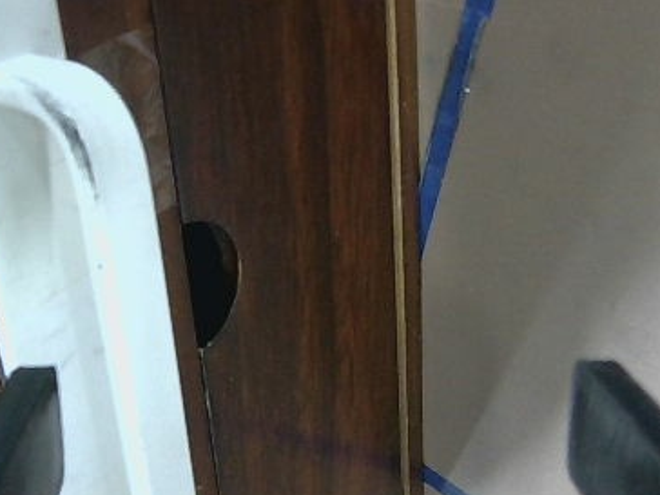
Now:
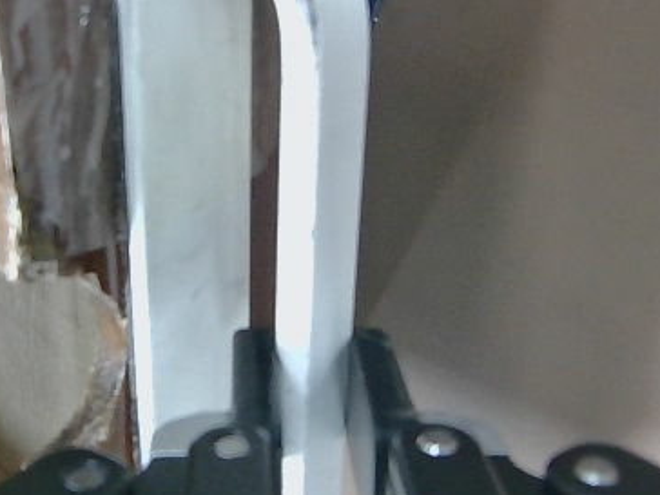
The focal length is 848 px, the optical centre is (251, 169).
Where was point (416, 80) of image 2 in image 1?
[519, 152]
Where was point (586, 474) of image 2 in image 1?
on the gripper
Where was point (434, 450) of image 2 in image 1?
on the gripper
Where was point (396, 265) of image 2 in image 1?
[513, 346]
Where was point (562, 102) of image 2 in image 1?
out of view
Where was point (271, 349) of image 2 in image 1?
moved
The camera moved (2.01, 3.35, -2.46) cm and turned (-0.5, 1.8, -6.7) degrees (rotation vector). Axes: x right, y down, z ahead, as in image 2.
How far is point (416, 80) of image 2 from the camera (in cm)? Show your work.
Match in image 1: (519, 152)
Lens distortion: small
With the camera's turn undone = (519, 152) rotated by (0.5, -1.8, 6.7) degrees = (491, 174)
Parallax in y = 174 − 80 = 94 px
Pixels from centre = 174 − 169 = 5 px
Depth = (focal length × move down − pixels from centre × move ahead) ÷ parallax = (848 × 3.35 − 5 × (-2.46)) ÷ 94 = (2840.8 − (-12.3)) ÷ 94 = 2853.1 ÷ 94 = 30.4 cm
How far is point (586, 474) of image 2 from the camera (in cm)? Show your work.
Match in image 1: it moves with the camera, so can't triangulate
Estimated depth ≈ 10.3 cm
